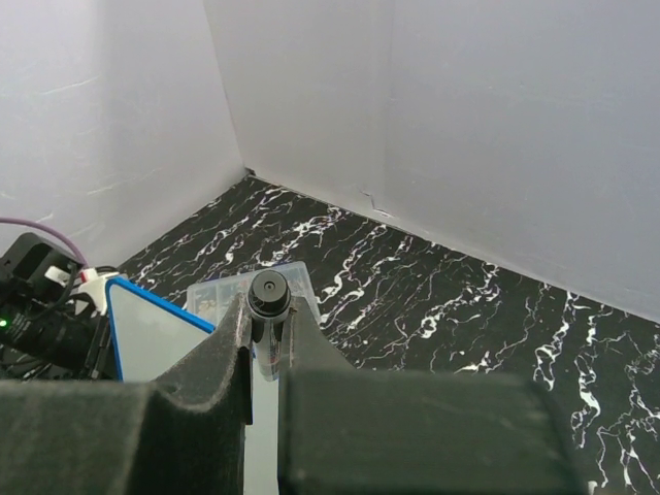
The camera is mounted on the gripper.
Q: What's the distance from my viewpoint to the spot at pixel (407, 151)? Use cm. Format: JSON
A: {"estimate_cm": 78.6}
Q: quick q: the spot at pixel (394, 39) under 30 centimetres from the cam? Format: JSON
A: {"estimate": false}
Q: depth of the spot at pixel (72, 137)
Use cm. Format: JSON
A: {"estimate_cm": 74.5}
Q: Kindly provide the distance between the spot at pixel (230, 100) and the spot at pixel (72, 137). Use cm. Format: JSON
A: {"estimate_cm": 35.9}
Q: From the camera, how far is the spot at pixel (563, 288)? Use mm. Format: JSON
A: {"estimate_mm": 717}
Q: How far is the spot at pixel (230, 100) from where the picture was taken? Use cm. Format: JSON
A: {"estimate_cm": 98.9}
